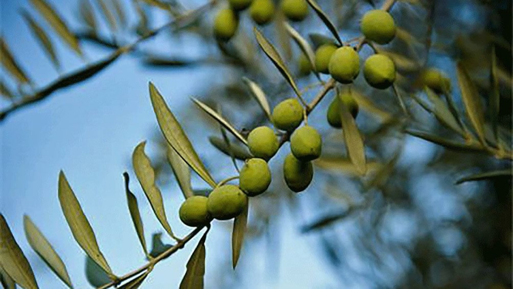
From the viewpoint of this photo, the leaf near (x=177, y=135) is 23.4 inches away.
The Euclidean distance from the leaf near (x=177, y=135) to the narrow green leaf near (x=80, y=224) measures 2.4 inches.
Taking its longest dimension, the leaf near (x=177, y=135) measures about 2.2 inches.
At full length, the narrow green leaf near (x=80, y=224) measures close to 2.1 inches.
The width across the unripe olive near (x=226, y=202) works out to 0.7 inches.
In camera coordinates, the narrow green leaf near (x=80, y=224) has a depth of 23.4 inches.
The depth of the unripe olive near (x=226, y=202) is 22.1 inches.
